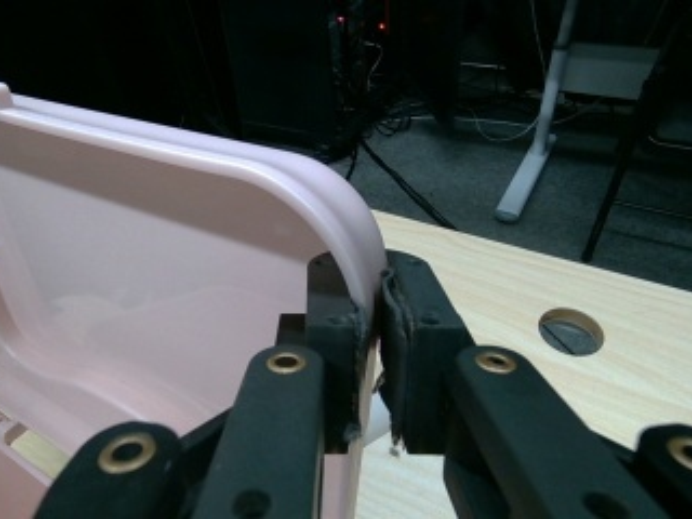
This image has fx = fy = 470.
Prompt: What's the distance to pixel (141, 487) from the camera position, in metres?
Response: 0.050

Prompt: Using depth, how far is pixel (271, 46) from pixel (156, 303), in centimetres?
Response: 148.2

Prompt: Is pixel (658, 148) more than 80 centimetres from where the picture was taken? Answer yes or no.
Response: yes

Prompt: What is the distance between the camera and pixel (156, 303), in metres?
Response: 0.168

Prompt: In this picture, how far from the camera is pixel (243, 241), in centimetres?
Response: 12.8

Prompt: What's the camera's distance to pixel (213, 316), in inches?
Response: 6.2

